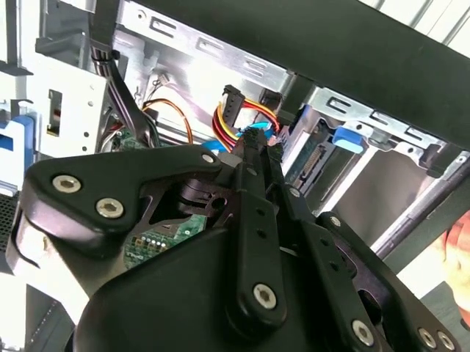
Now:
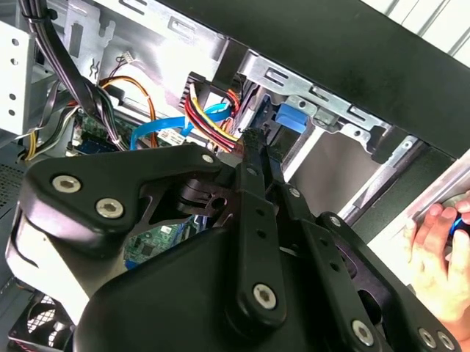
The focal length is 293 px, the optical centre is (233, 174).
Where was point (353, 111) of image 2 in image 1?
[410, 132]
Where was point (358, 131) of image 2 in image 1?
[411, 148]
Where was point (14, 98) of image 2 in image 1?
[87, 136]
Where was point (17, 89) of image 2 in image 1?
[91, 127]
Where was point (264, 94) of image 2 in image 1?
[319, 118]
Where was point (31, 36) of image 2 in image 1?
[106, 81]
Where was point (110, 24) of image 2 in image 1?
[154, 54]
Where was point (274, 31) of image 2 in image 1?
[341, 66]
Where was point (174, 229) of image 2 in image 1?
hidden
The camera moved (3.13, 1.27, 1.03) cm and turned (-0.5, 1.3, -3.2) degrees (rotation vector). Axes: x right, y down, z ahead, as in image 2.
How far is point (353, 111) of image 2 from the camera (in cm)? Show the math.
Same point in image 1: (410, 132)
Lens distortion: small
With the camera's turn undone = (410, 132) rotated by (0.5, -1.3, 3.2) degrees = (403, 140)
Disparity in x = 403 − 353 = 50 px
Pixels from centre = 403 − 233 = 170 px
Depth = (focal length × move right − pixels from centre × move ahead) / disparity = (293 × 3.13 − 170 × 1.03) / 50 = (917.09 − 175.1) / 50 = 741.99 / 50 = 14.8 cm
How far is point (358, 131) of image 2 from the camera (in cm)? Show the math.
Same point in image 1: (411, 148)
Lens distortion: small
With the camera's turn undone = (411, 148) rotated by (0.5, -1.3, 3.2) degrees = (403, 155)
Disparity in x = 403 − 358 = 45 px
Pixels from centre = 403 − 233 = 170 px
Depth = (focal length × move right − pixels from centre × move ahead) / disparity = (293 × 3.13 − 170 × 1.03) / 45 = (917.09 − 175.1) / 45 = 741.99 / 45 = 16.5 cm
